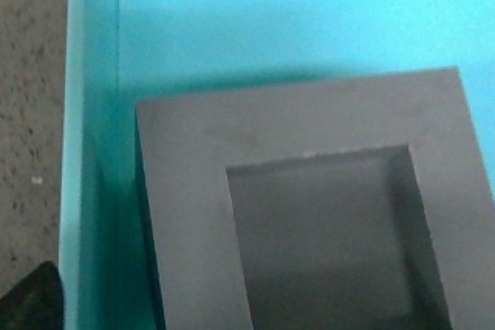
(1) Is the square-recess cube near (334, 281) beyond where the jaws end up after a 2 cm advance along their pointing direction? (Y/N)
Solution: Y
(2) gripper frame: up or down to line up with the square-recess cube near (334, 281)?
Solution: down
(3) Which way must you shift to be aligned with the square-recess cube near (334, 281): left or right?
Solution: right
